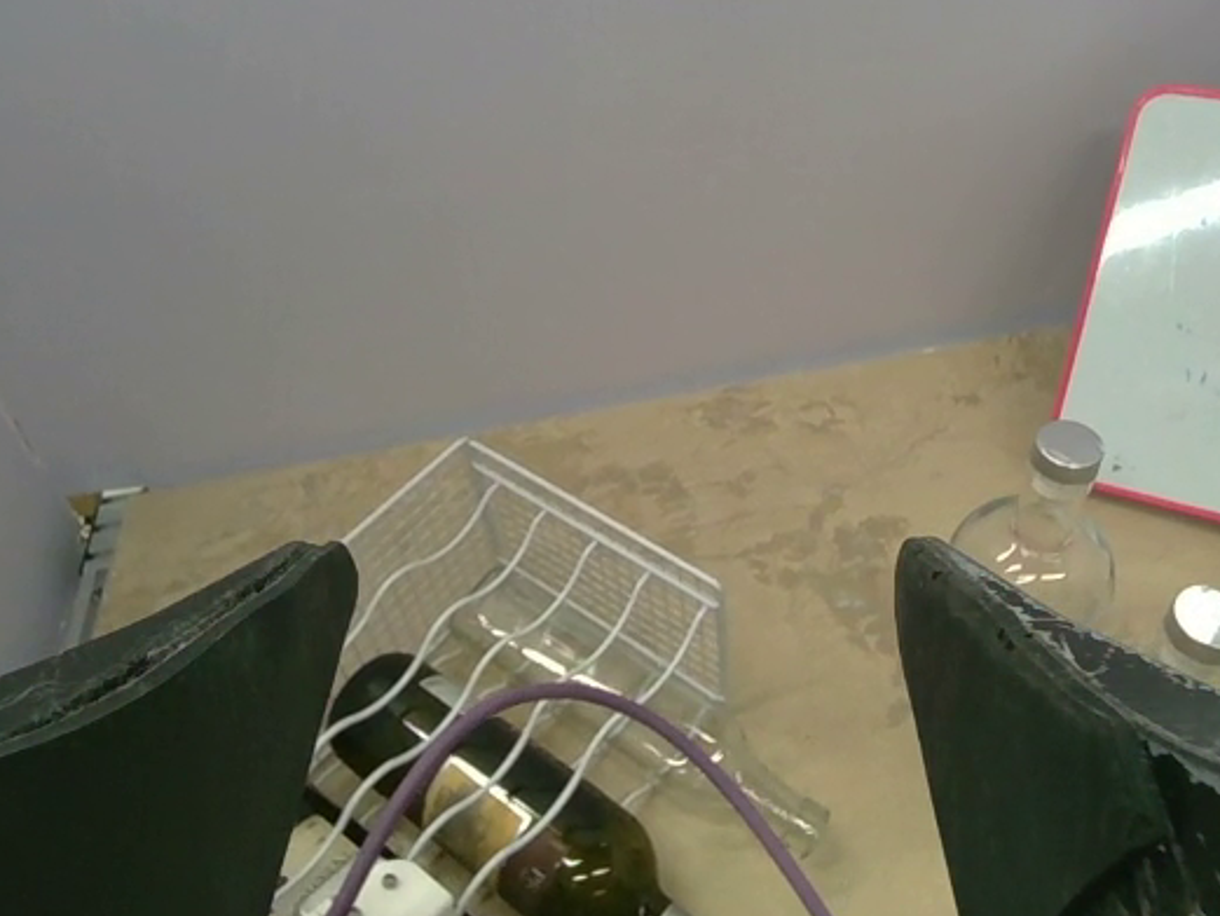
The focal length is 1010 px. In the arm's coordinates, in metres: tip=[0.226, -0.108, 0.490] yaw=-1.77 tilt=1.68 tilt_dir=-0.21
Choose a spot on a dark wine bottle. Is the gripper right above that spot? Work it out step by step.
Dark wine bottle: at (577, 882)
Where the gripper would land: below the picture
Gap right in the picture ~ -0.061 m
Gap up in the picture ~ 0.129 m
Picture right, in the arm's axes = (cos(yaw), sin(yaw)) = (cos(-1.77), sin(-1.77)) = (-0.198, -0.980)
Picture up, in the arm's axes = (-sin(yaw), cos(yaw)) = (0.980, -0.198)
Move = gap right * picture right + gap up * picture up = -0.061 * (-0.198, -0.980) + 0.129 * (0.980, -0.198) = (0.138, 0.034) m
New position = tip + move = (0.226, -0.108) + (0.138, 0.034) = (0.364, -0.074) m
Distance to move = sqrt(0.138**2 + 0.034**2) = 0.142 m
Lined up (within 0.02 m)? 0.142 >= 0.02, so no
